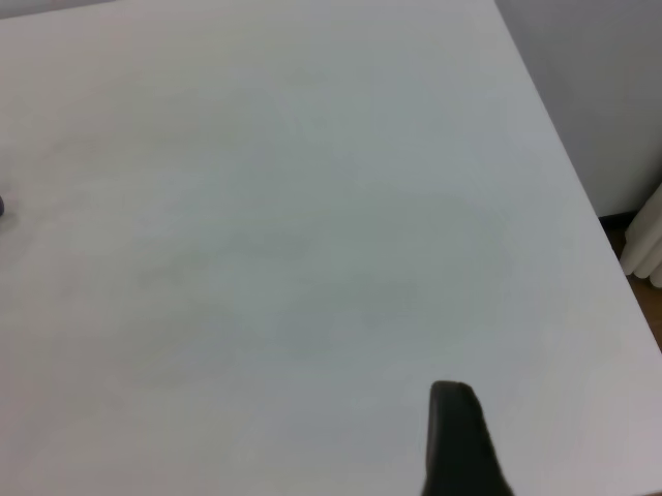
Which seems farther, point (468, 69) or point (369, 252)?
point (468, 69)

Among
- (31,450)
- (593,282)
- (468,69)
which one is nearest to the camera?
(31,450)

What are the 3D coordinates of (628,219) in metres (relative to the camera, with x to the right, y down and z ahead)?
(0.751, -0.084, 1.575)

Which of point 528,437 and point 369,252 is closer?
point 528,437

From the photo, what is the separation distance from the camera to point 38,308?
514 millimetres

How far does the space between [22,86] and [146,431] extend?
1.251ft

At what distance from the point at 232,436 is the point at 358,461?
0.09 m

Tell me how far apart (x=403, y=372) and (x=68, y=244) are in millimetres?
303

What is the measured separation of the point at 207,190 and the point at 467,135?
0.819 ft

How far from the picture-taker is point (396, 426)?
467mm

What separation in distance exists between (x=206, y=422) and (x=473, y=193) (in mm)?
302

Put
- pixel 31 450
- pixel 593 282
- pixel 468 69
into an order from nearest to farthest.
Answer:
pixel 31 450, pixel 593 282, pixel 468 69

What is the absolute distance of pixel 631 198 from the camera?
1.50 m

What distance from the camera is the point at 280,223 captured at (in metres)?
0.55

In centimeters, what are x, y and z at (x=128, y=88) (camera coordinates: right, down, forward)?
(-19.6, -16.5, 63.1)

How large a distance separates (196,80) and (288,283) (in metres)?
0.25

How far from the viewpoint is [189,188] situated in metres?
0.57

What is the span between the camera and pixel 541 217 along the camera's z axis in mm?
556

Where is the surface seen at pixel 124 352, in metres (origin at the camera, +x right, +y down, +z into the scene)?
(-0.157, 0.078, 0.496)

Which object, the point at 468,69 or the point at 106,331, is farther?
the point at 468,69

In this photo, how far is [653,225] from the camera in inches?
56.89

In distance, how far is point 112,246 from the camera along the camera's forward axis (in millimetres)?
543

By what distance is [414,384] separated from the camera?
48.3 cm
